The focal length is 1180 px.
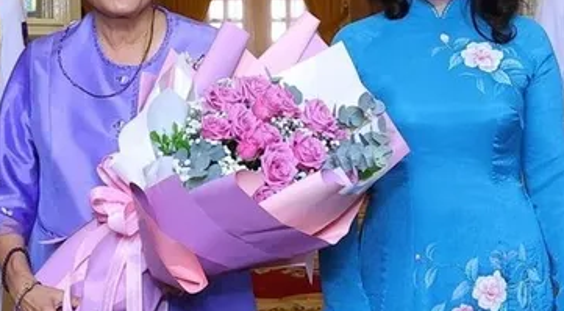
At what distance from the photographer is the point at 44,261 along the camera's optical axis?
1.95 m

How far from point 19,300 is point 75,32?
0.47 meters

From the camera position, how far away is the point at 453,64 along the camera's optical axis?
79.1 inches

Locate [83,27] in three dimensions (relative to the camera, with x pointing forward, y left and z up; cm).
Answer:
(201, 34, 22)

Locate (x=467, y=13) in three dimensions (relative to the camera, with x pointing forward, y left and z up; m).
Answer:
(2.07, -0.33, 0.25)

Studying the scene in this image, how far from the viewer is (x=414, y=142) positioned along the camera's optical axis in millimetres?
1990

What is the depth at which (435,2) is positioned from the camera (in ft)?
6.81

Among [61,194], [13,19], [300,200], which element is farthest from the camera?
[13,19]

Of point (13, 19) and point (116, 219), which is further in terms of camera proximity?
point (13, 19)

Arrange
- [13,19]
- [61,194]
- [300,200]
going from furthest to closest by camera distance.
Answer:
[13,19], [61,194], [300,200]

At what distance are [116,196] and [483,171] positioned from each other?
0.63 metres

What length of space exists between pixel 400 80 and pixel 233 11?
7446 millimetres

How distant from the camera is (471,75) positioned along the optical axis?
78.8 inches

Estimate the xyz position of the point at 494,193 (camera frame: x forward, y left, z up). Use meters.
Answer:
(2.01, -0.36, -0.06)

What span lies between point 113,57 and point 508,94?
2.21 ft

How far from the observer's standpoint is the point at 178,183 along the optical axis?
5.01ft

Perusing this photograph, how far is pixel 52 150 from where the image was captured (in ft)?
6.33

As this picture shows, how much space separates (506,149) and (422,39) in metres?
0.24

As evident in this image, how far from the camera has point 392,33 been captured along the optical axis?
205 centimetres

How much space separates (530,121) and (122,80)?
709 mm

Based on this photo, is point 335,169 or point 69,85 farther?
point 69,85

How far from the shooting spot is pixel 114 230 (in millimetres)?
1782
